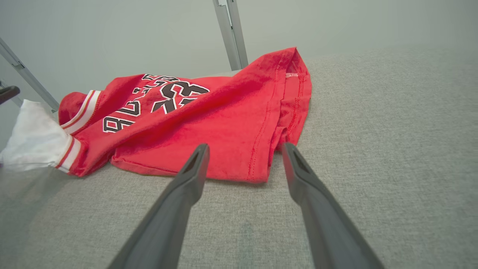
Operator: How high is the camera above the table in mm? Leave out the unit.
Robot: 153
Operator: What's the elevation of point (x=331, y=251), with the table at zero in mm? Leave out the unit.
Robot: 84
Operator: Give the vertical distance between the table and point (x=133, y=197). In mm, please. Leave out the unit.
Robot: 0
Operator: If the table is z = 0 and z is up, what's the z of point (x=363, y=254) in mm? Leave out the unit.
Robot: 84
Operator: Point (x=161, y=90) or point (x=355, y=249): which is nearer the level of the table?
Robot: point (x=161, y=90)
